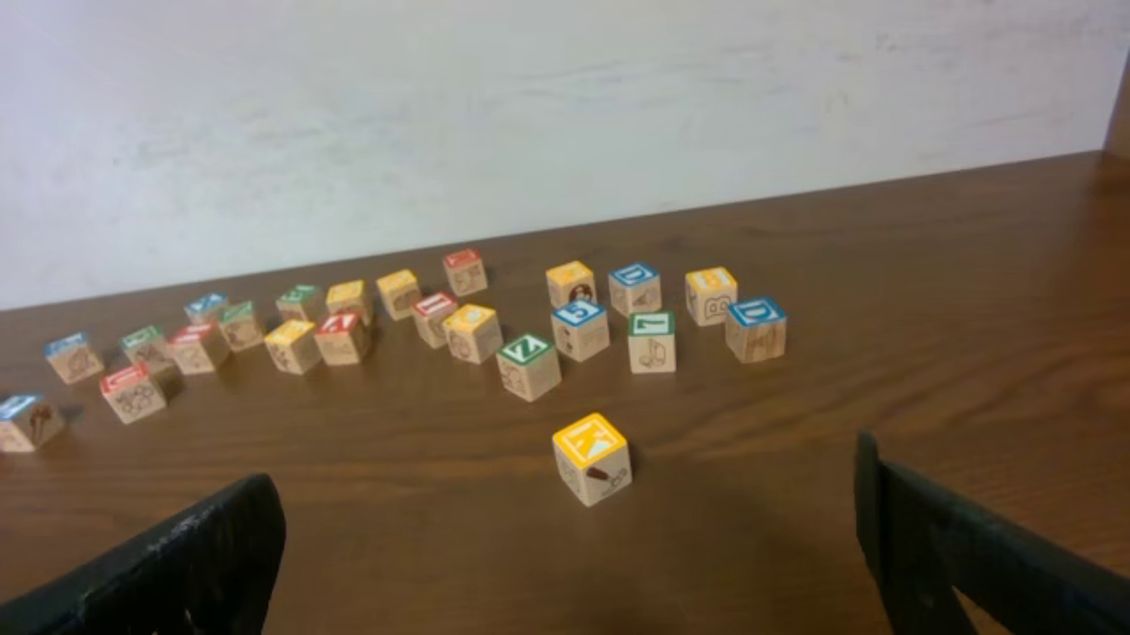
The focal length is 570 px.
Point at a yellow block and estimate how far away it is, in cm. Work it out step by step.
Position in the image: (590, 440)
Opposite edges: (566, 453), (612, 427)
Size in the image = sqrt((612 - 566)^2 + (453 - 427)^2) = 53 px
Actual size: about 2.8 cm
Depth = focal length * actual size / size in the image = 570 * 2.8 / 53 = 30.1 cm
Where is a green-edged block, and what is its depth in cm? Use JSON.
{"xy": [527, 346], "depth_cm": 38.2}
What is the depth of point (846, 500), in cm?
28.3
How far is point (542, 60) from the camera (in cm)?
53.7
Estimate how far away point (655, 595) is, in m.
0.26
